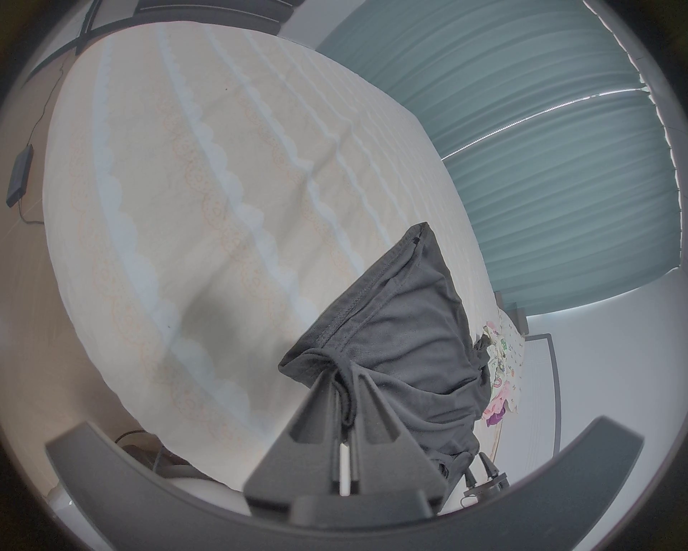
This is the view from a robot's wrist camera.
Which is the far one, pixel 418,171 or pixel 277,310? Reply in plain English.
The farther one is pixel 418,171.
What's the depth to pixel 499,358 (cm)? Roughly is fine. Reply in plain English.
Depth: 52 cm.
what is distance of pixel 291,396 to the camera
Use cm. Roughly is fine. Reply in plain English.
I'd estimate 11 cm.
How much distance separates the camera from pixel 475,288 (cm)? Roughly is fine. Reply in plain English.
Maybe 63 cm.
Report the depth value at pixel 282,323. Use cm. Roughly is fine. Reply in plain English.
Approximately 12 cm.
Is the camera more than 40 cm away from pixel 465,276? (Y/N)
Y.
